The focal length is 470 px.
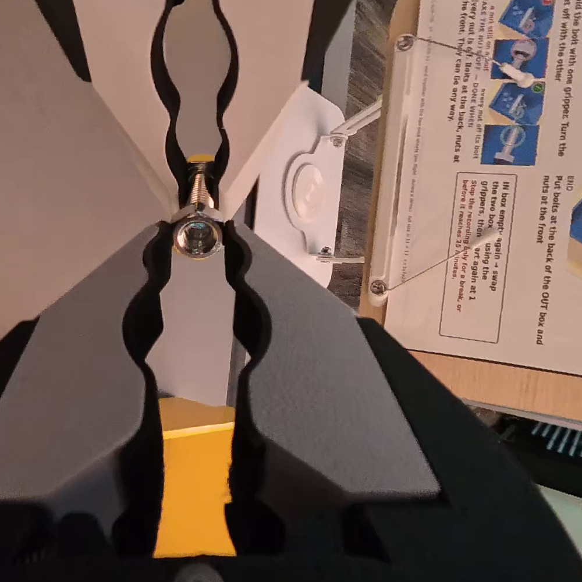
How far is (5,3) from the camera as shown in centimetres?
24.2

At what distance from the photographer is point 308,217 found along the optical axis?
533mm

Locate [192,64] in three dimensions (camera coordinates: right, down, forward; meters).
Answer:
(-0.084, -0.192, 0.375)

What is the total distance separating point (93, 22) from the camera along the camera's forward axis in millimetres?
114

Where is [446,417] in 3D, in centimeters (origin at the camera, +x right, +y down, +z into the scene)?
(2.3, 1.9, 8.2)

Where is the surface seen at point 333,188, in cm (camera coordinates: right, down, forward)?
(4.6, -12.8, 58.4)

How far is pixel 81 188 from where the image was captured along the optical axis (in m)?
0.300

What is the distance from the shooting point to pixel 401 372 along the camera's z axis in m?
0.089

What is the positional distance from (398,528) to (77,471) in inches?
1.71

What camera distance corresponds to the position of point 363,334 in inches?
3.77

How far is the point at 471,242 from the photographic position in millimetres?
383

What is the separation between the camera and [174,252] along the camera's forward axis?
0.381 metres

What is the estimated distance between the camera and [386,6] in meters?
2.387
